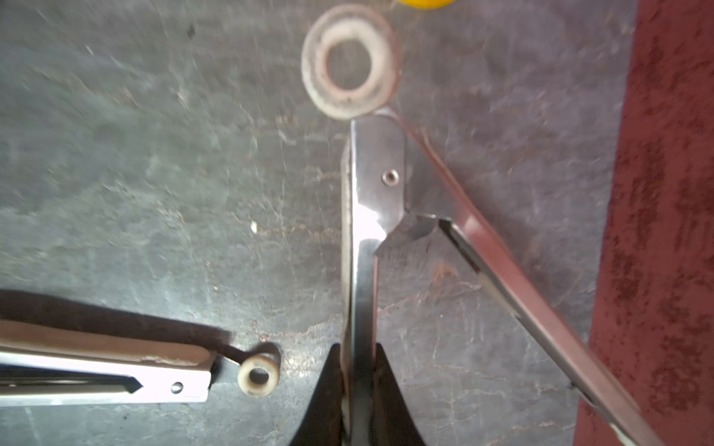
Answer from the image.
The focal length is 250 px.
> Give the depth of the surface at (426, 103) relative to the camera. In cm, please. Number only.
17.3
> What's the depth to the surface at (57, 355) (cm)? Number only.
11.8
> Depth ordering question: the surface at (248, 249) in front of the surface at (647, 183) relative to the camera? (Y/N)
Y
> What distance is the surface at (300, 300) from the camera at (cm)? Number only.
16.0
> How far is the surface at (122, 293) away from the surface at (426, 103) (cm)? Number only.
21.6
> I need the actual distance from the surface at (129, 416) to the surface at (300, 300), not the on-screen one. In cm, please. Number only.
11.2
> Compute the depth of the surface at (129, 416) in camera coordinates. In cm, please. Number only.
14.4
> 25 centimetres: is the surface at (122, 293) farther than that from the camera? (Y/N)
N
